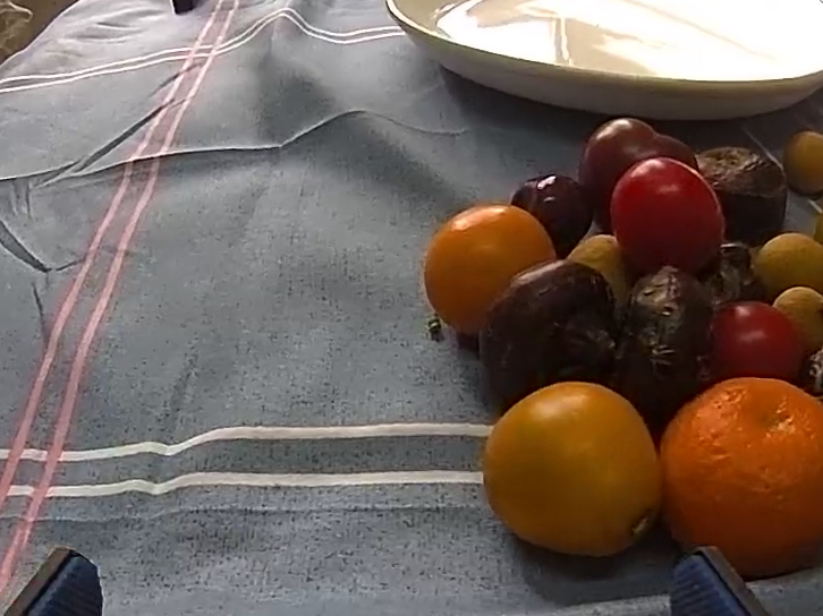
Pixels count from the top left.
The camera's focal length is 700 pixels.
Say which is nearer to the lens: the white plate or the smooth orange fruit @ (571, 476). the smooth orange fruit
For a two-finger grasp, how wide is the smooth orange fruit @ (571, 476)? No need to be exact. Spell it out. thirty-seven millimetres
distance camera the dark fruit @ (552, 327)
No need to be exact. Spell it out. one hundred sixty-three millimetres
